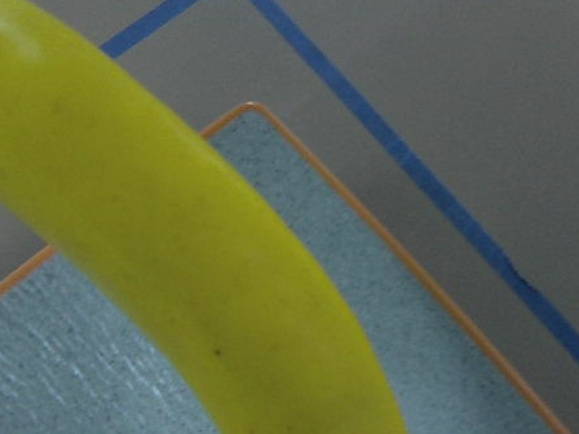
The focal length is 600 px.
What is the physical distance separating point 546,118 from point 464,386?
15.8cm

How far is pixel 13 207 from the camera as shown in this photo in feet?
0.44

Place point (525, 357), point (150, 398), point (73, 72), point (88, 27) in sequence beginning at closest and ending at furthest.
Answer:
point (73, 72) < point (150, 398) < point (525, 357) < point (88, 27)

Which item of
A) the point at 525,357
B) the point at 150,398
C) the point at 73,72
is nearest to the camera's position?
the point at 73,72

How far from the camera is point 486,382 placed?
0.22 meters

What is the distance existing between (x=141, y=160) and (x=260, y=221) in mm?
28

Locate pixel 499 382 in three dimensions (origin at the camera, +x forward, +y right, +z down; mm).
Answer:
(224, 79, 63)

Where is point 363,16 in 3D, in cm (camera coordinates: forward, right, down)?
(31.7, 3.9, -10.5)

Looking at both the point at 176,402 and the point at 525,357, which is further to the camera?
the point at 525,357

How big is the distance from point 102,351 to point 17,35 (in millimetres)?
129

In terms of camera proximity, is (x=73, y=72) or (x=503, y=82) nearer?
(x=73, y=72)

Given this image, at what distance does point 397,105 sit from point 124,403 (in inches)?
7.57

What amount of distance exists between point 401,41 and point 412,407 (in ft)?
0.61

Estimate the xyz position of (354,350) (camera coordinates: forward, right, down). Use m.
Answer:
(0.133, 0.015, 0.030)

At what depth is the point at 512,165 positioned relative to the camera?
304mm

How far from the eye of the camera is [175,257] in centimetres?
12.4

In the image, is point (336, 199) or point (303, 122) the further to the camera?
point (303, 122)

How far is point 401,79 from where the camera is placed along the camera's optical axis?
310 mm

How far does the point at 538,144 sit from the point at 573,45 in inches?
2.36

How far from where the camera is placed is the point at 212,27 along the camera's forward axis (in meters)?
0.31

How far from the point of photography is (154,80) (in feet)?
0.99

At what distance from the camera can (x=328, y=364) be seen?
12.7 centimetres

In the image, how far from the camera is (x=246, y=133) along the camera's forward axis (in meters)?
0.23
